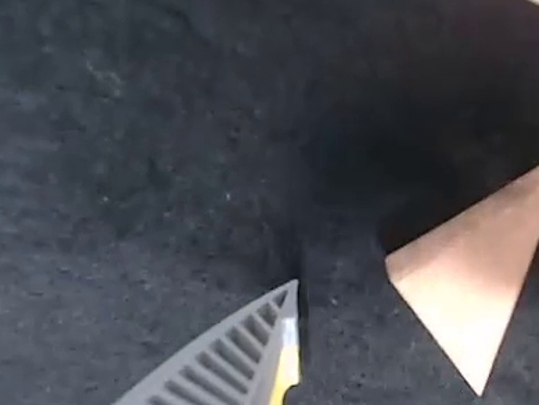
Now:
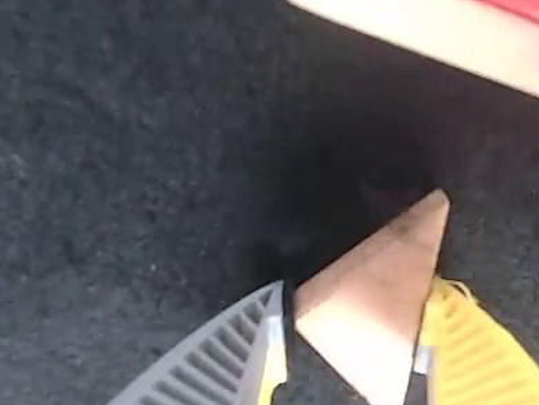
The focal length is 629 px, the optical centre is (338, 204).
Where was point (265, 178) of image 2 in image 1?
[346, 114]
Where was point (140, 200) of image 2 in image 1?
[225, 127]
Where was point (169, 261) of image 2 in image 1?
[245, 191]
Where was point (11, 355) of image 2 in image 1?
[85, 274]
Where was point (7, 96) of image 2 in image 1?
[113, 13]
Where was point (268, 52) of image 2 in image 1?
out of view
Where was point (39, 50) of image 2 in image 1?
out of view
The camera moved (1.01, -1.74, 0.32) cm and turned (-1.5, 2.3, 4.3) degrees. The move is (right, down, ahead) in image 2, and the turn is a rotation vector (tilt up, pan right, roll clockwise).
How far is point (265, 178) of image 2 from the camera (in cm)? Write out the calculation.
In image 1: (346, 114)
Lens distortion: small
Corrected for the turn = (346, 114) rotated by (1.5, -2.3, -4.3) degrees = (313, 98)
Shift in y = 98 - 178 = -80 px
Pixels from centre = 98 - 204 = -106 px
Depth = (focal length · move down - pixels from centre · move ahead) / shift = (629 · (-1.74) - (-106) · 0.32) / (-80) = (-1094.46 - (-33.92)) / (-80) = -1060.54 / (-80) = 13.3 cm
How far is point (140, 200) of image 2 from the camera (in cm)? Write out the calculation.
In image 1: (225, 127)
Lens distortion: small
Corrected for the turn = (225, 127) rotated by (1.5, -2.3, -4.3) degrees = (192, 119)
Shift in y = 119 - 200 = -81 px
Pixels from centre = 119 - 204 = -85 px
Depth = (focal length · move down - pixels from centre · move ahead) / shift = (629 · (-1.74) - (-85) · 0.32) / (-81) = (-1094.46 - (-27.2)) / (-81) = -1067.26 / (-81) = 13.2 cm
